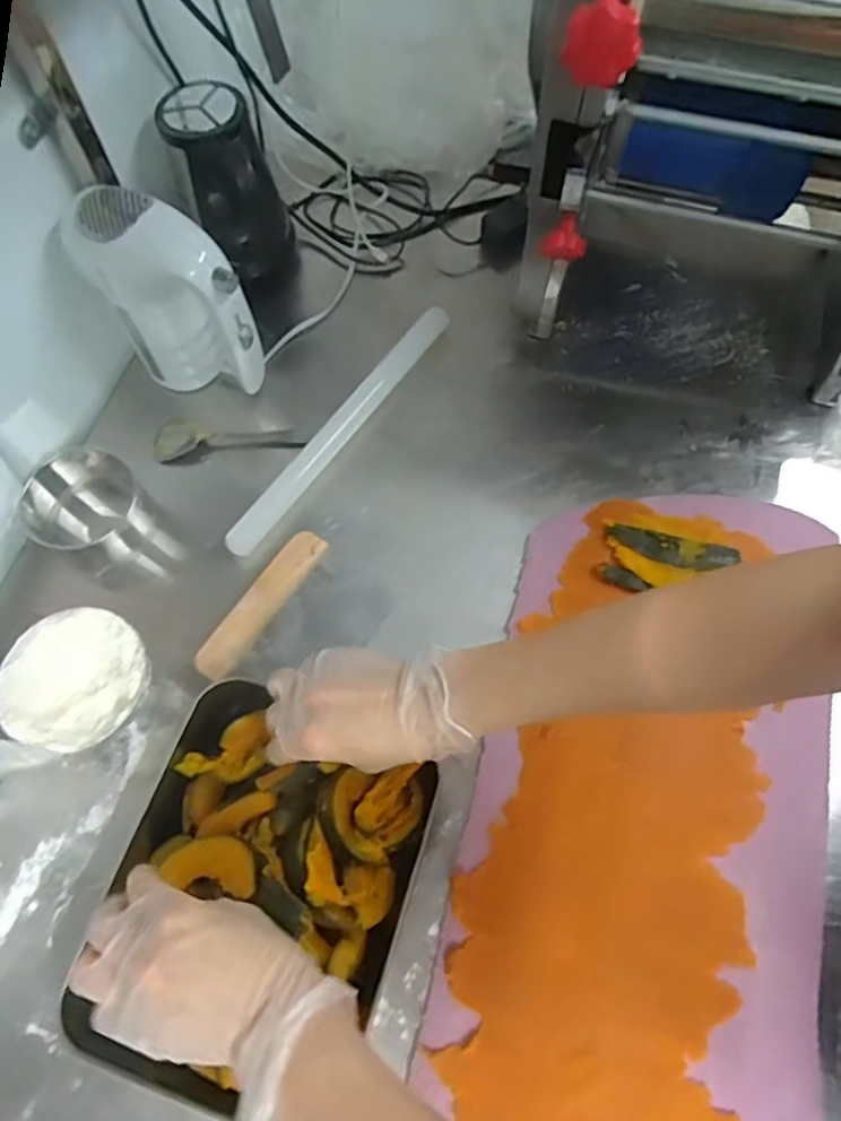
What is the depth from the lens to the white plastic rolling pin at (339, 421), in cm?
63.6
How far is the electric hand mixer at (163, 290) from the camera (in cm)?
60.2
